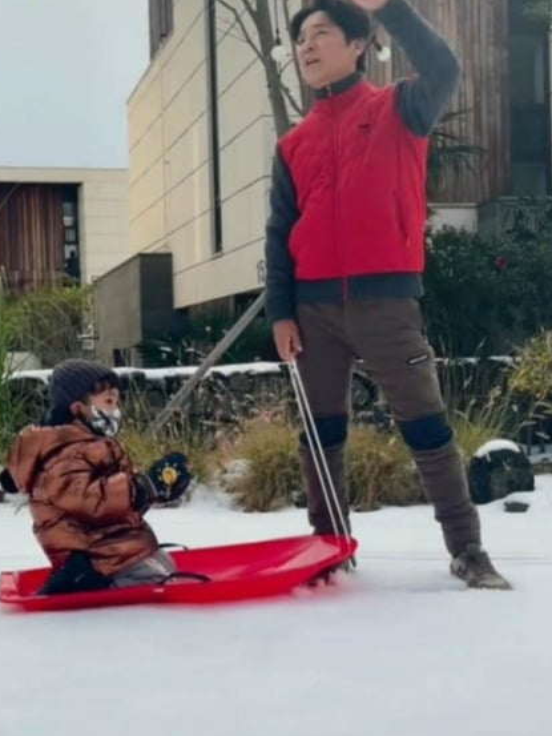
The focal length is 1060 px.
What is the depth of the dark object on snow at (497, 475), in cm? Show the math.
Opposite edges: (468, 481), (531, 464)
Real size ≈ 27.2 cm
Size in pixels = √((531 - 468)² + (481 - 464)²) = 65 px
Distance from the camera = focal length · real size / size in pixels = 1060 · 27.2 / 65 = 443.6 cm
